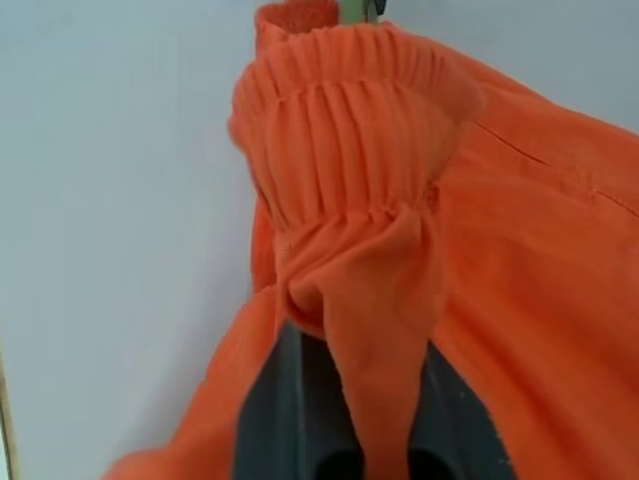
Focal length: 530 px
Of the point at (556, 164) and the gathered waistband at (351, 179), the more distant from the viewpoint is the point at (556, 164).
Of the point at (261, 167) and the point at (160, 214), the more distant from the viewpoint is the point at (160, 214).
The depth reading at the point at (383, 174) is 0.070 m.
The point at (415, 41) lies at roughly 0.075 m from the camera.
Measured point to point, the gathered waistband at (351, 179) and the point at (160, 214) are 0.201 m apart.
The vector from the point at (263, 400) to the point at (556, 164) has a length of 0.175 m.
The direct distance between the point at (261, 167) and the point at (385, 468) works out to 0.042 m.
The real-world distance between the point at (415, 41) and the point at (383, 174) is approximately 0.020 m.
